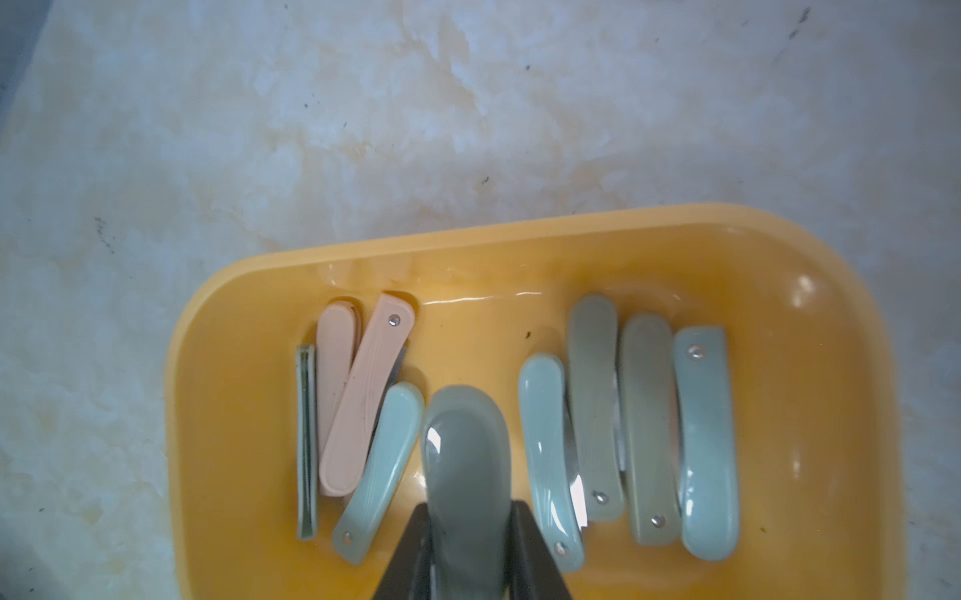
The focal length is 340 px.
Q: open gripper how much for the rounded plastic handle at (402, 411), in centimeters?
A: 2 centimeters wide.
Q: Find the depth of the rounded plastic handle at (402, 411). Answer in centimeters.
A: I'd say 17 centimeters.
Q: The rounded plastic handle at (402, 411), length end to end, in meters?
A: 0.09 meters.
